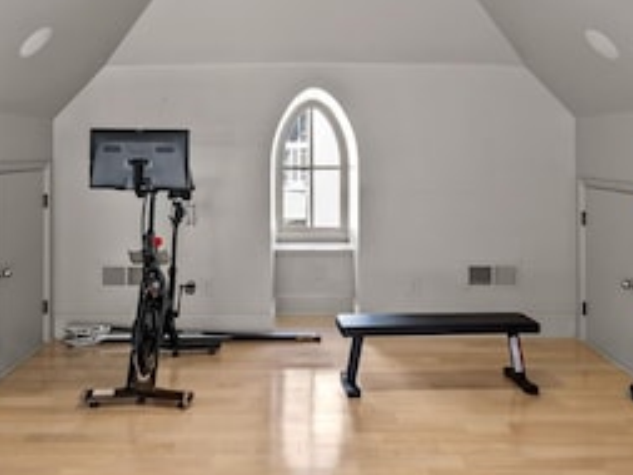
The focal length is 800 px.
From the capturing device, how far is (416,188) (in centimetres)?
699

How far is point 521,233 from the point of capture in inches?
277

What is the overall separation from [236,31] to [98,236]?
2.14m

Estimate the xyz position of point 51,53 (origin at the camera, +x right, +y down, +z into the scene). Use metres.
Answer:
(-1.83, -1.27, 5.32)

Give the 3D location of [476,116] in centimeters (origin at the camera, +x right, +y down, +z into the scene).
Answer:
(140, -108, 692)

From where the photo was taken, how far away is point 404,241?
704 centimetres

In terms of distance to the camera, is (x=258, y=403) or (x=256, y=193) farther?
(x=256, y=193)

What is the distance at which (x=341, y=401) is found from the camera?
5.24 m

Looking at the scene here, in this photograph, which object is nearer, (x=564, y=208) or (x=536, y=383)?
(x=536, y=383)

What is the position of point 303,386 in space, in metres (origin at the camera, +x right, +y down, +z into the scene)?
(-0.09, 0.99, 5.54)

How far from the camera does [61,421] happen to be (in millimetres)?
4830

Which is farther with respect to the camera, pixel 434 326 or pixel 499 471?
pixel 434 326

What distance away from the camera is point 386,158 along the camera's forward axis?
696 cm

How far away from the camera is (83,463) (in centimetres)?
421

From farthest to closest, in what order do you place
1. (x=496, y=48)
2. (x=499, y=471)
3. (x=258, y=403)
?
(x=496, y=48), (x=258, y=403), (x=499, y=471)

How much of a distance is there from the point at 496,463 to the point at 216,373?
2293mm

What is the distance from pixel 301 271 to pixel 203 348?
151cm

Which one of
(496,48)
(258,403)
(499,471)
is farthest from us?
(496,48)

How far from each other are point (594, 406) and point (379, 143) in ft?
9.33

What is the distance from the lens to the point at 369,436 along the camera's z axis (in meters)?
4.61

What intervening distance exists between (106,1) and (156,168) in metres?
1.19

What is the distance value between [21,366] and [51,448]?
1.76 meters

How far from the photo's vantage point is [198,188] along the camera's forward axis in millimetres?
6906
